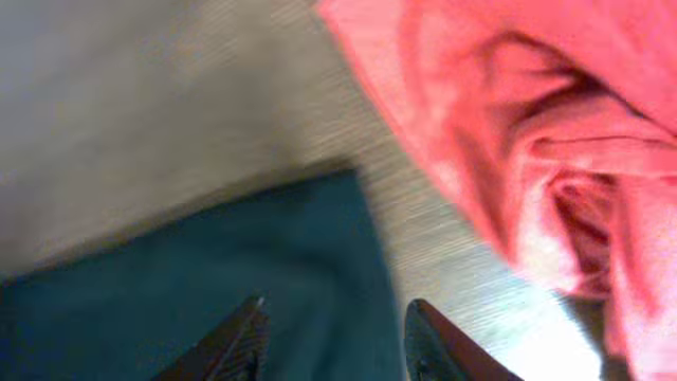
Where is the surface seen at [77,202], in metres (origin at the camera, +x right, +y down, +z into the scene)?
(-0.160, 0.008, 0.211)

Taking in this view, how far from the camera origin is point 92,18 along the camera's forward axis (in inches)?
7.91

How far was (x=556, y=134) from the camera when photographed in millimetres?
121

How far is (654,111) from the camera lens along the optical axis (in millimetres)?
112

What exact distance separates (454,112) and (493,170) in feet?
0.11

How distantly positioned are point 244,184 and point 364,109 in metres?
0.08

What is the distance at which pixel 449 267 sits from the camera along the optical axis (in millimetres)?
173

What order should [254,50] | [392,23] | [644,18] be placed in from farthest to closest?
1. [254,50]
2. [392,23]
3. [644,18]

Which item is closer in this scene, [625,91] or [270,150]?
[625,91]

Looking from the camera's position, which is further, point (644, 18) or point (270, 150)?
point (270, 150)

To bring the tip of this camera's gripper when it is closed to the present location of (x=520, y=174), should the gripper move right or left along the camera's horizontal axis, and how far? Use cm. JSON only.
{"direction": "right", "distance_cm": 7.1}

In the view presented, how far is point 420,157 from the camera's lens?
0.17 m

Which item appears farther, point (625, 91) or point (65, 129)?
point (65, 129)

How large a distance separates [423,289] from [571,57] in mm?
119

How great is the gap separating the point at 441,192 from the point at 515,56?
0.07m

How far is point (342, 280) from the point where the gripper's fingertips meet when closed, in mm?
86

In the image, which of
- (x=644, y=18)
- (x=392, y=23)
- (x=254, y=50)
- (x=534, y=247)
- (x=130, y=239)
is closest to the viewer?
(x=644, y=18)

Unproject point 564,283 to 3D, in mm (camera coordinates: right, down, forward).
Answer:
(100, 41, 148)

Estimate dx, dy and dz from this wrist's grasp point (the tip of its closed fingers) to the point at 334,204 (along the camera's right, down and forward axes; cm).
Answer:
(0.0, -2.7, 8.4)

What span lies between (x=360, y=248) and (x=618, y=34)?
0.435 feet

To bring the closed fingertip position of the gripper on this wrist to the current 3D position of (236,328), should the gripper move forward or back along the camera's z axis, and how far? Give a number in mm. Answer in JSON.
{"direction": "back", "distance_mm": 22}

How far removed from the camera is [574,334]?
0.538 feet

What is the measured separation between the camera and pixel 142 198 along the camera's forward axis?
0.664 ft

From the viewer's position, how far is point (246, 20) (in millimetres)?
184

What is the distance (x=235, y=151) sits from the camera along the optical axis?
0.624 feet

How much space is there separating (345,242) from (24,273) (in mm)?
212

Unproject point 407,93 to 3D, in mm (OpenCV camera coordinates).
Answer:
(35, -47, 167)
